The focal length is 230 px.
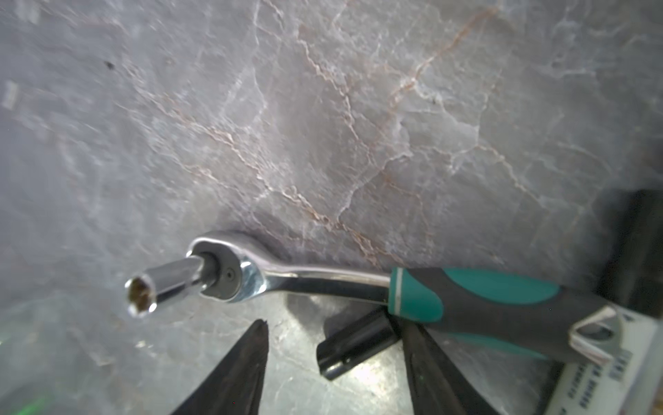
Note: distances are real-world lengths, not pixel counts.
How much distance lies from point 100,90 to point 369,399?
0.198m

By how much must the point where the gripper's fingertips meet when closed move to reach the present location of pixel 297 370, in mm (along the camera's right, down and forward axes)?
(-17, 26, 16)

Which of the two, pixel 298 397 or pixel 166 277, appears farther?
pixel 298 397

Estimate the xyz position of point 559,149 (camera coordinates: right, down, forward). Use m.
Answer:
(0.077, -0.016, 0.080)

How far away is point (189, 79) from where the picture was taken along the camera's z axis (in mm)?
111

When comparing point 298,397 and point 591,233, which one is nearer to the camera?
point 591,233

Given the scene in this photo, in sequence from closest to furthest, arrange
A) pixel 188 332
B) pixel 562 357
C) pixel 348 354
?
pixel 562 357 < pixel 348 354 < pixel 188 332

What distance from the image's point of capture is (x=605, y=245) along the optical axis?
0.079 m

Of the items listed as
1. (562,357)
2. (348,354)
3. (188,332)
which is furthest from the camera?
(188,332)

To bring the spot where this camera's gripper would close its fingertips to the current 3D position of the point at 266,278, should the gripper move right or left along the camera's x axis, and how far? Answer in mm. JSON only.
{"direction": "left", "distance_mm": 27}

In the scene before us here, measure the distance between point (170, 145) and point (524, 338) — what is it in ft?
0.530

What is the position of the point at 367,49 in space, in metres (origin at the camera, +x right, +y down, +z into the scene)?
(0.012, -0.055, 0.091)

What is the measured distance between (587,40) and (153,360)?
0.235 metres

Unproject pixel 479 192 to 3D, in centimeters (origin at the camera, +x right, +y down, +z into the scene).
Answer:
(5.4, -0.2, 8.7)

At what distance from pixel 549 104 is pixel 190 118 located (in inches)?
5.80

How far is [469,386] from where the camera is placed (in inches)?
2.46

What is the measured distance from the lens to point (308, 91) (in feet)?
0.322

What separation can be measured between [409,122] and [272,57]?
0.064 meters

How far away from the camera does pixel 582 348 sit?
0.225ft

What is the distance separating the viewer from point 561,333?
0.225ft

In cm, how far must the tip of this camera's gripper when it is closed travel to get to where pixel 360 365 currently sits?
2.4

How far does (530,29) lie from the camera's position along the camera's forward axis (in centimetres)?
7.9

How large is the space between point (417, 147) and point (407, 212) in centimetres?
2.4

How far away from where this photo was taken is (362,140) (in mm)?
95

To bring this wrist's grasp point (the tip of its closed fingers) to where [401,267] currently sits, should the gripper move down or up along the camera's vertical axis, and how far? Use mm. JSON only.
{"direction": "up", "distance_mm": 25}

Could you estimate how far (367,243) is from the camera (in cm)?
9.8

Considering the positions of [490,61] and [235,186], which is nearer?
[490,61]
